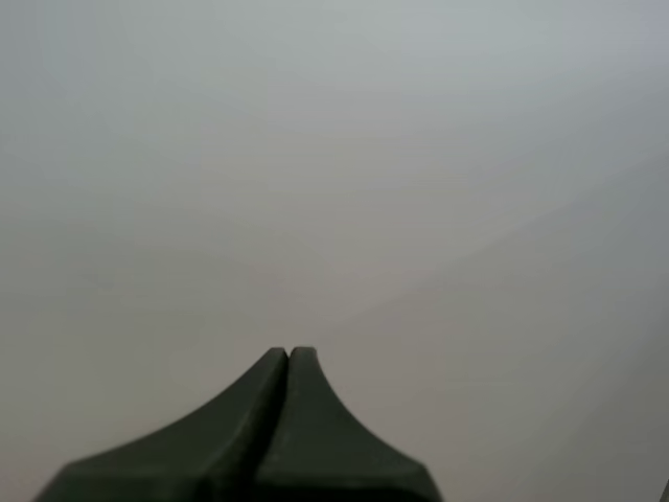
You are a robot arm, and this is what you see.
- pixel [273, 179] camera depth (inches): 14.1
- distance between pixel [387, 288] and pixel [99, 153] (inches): 11.2
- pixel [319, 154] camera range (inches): 13.9
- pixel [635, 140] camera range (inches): 13.8
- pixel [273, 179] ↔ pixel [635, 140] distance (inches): 12.5
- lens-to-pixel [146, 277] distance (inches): 15.2
